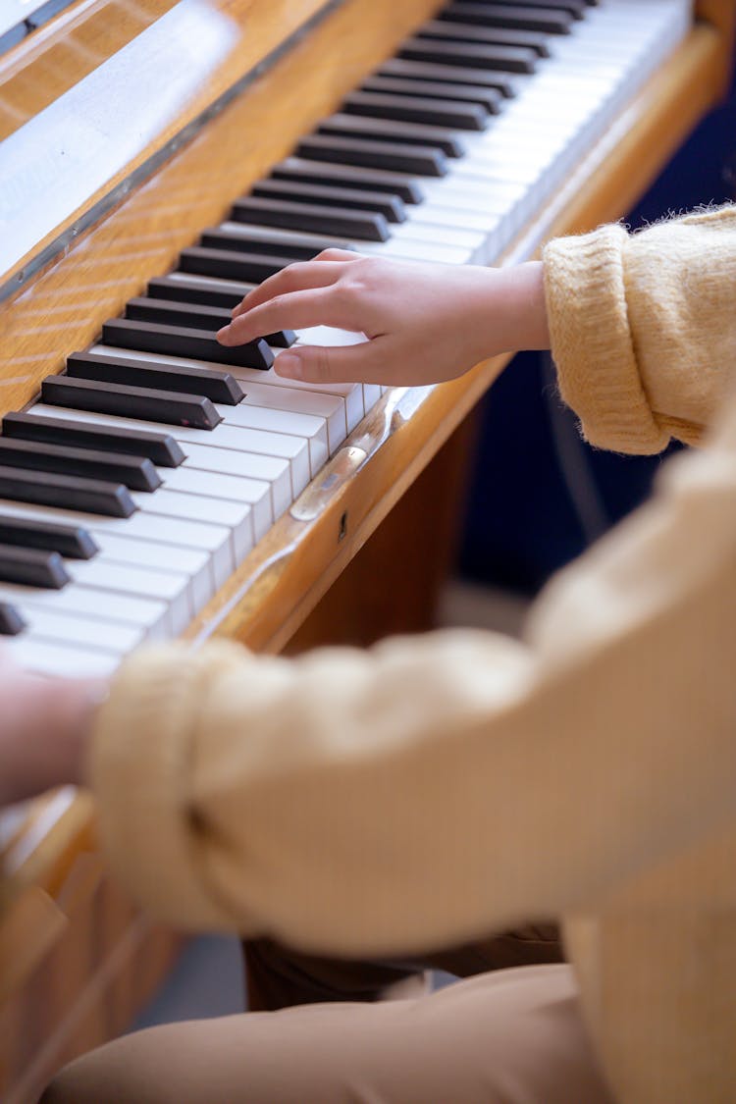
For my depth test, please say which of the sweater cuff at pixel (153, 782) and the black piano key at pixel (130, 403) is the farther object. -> The black piano key
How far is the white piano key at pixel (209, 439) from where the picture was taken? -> 104.9 centimeters
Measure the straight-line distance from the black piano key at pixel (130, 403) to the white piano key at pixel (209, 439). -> 4.6 centimeters
